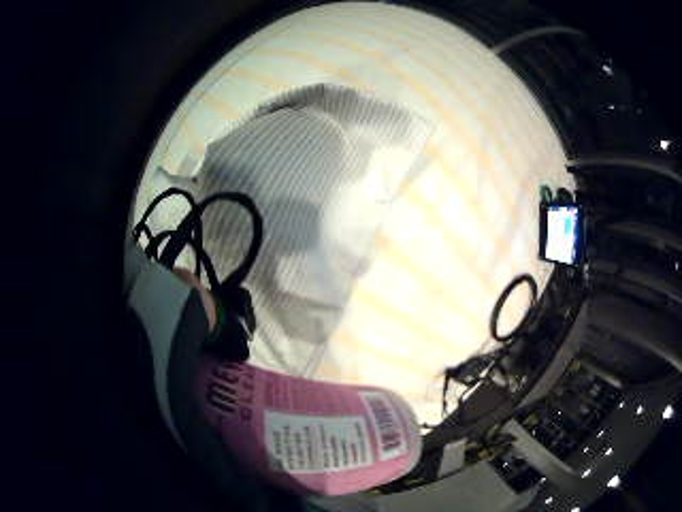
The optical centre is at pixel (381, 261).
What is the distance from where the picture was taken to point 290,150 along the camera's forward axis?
0.115 metres

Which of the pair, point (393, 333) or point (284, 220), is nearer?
point (284, 220)

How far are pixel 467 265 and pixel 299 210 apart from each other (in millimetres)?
219

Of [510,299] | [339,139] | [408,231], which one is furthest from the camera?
[510,299]

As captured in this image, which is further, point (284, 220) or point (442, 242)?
point (442, 242)

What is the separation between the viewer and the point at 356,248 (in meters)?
0.165

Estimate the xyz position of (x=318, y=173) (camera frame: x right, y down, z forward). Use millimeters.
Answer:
(-58, -82, 132)

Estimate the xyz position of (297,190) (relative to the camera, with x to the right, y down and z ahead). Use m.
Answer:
(-0.077, -0.065, 0.130)

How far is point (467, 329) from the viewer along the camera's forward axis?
241 millimetres

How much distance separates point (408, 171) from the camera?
158mm

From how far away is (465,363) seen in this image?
0.257m

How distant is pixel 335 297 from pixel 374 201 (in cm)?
11.0

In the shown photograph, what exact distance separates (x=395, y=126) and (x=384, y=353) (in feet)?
0.941

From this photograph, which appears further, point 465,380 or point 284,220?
point 465,380

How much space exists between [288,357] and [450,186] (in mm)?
305

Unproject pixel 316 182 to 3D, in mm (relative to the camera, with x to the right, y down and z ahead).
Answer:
(-60, -74, 134)

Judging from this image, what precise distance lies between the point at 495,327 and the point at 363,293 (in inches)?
10.18

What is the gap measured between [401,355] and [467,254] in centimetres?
17.7

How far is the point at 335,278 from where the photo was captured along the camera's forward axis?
0.167 meters

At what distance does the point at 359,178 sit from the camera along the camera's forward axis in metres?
0.144

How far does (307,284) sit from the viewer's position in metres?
0.159

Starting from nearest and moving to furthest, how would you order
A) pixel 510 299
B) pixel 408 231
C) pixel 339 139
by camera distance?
pixel 339 139, pixel 408 231, pixel 510 299

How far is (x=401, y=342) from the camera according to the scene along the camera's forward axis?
0.713 ft
